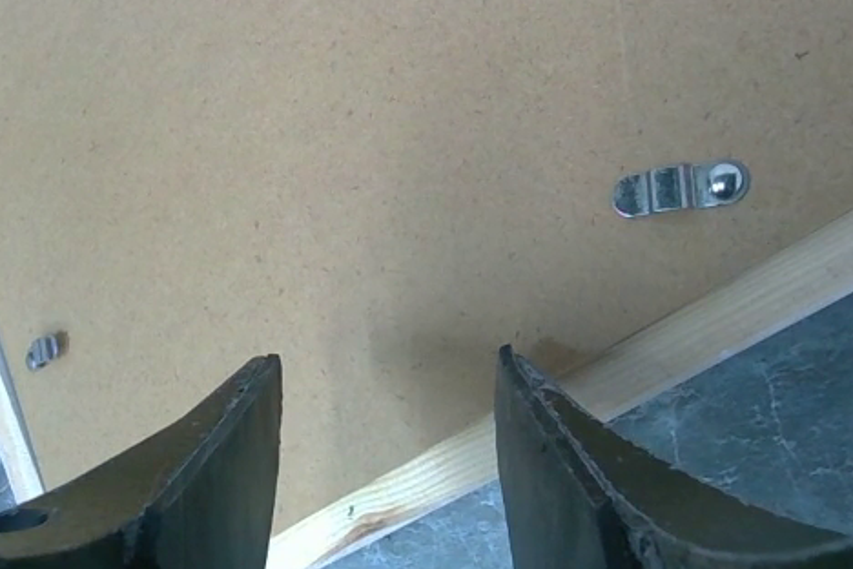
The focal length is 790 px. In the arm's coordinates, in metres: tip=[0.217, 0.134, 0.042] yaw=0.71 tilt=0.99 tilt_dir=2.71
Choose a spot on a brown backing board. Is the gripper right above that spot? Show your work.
Brown backing board: at (307, 70)
Spot straight below the gripper: (453, 358)
Error right in the picture ≈ -0.038 m
Error up in the picture ≈ 0.067 m
Picture right, in the arm's axes = (cos(yaw), sin(yaw)) = (cos(0.71), sin(0.71)) = (0.758, 0.652)
Picture up, in the arm's axes = (-sin(yaw), cos(yaw)) = (-0.652, 0.758)
Move = error right · picture right + error up · picture up = -0.038 · (0.758, 0.652) + 0.067 · (-0.652, 0.758) = (-0.072, 0.026) m
Goal = tip + move = (0.217, 0.134) + (-0.072, 0.026) = (0.145, 0.160) m
Length of the move = √((-0.072)² + 0.026²) = 0.077 m
Lined up (within 0.02 m)? 0.077 ≥ 0.02, so no
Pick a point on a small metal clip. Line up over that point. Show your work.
Small metal clip: at (704, 185)
Spot straight below the gripper: (453, 358)
Error right in the picture ≈ 0.051 m
Error up in the picture ≈ 0.035 m
Picture right, in the arm's axes = (cos(yaw), sin(yaw)) = (cos(0.71), sin(0.71)) = (0.758, 0.652)
Picture up, in the arm's axes = (-sin(yaw), cos(yaw)) = (-0.652, 0.758)
Move = error right · picture right + error up · picture up = 0.051 · (0.758, 0.652) + 0.035 · (-0.652, 0.758) = (0.016, 0.060) m
Goal = tip + move = (0.217, 0.134) + (0.016, 0.060) = (0.233, 0.194) m
Length of the move = √(0.016² + 0.060²) = 0.062 m
Lined up already (within 0.02 m)? 0.062 ≥ 0.02, so no
